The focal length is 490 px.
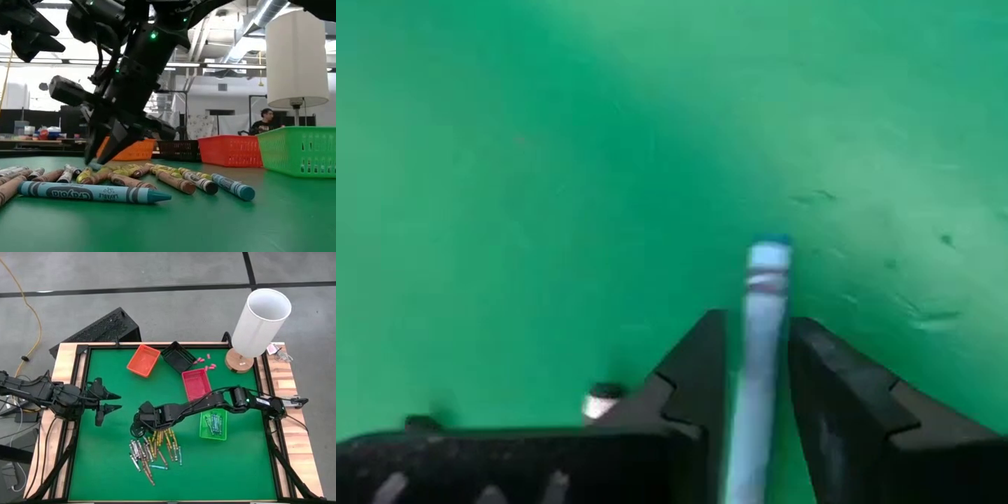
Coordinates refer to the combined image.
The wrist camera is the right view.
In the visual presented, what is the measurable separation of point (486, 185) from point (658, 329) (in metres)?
0.064

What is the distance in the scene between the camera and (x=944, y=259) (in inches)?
3.95

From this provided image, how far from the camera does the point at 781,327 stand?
0.350ft

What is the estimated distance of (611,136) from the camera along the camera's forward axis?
0.425 feet

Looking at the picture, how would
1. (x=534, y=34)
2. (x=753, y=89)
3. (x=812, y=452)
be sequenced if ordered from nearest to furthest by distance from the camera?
(x=812, y=452)
(x=753, y=89)
(x=534, y=34)

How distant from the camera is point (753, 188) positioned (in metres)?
0.118

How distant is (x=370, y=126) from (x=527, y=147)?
0.055 m

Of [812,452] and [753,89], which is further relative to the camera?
[753,89]

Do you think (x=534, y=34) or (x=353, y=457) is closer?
(x=353, y=457)

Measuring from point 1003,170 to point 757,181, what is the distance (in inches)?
2.14

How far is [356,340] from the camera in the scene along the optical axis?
5.80 inches

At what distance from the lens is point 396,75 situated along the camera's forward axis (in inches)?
6.11

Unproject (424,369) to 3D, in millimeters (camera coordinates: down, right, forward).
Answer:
(32, -67, 138)

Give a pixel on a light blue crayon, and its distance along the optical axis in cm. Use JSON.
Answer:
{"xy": [761, 327], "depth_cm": 10.7}

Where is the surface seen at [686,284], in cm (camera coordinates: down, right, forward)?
(0.8, 0.4, 11.8)

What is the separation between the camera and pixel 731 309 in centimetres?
11.3

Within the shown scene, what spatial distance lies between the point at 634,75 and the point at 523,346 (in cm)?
7.6

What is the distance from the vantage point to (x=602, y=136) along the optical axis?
13.0cm
